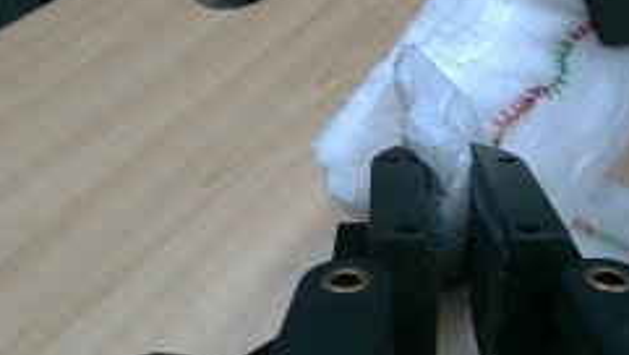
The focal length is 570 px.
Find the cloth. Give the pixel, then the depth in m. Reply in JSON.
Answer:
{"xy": [505, 66], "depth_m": 0.134}

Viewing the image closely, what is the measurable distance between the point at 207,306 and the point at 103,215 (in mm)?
68

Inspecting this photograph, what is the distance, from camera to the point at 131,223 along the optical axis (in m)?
0.240

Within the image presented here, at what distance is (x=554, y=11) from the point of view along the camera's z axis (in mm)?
136

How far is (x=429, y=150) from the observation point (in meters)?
0.096

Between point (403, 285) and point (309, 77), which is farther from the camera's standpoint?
point (309, 77)

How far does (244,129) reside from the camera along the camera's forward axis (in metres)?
0.270

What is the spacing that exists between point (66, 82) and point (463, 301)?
269mm

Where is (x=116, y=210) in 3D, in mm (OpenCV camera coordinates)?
(-79, 14, 246)

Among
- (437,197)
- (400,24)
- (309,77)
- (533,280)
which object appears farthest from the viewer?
(400,24)

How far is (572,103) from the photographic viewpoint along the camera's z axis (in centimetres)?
13.5

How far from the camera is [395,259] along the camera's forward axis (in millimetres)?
78

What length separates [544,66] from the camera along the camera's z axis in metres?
0.135

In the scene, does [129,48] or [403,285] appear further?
[129,48]

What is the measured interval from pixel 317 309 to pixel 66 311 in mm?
175

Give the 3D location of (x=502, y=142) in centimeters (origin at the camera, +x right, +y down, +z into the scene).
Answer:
(4.5, -0.8, 13.0)

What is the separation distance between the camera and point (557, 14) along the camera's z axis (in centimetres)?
13.6

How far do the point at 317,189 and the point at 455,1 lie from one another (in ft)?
0.373
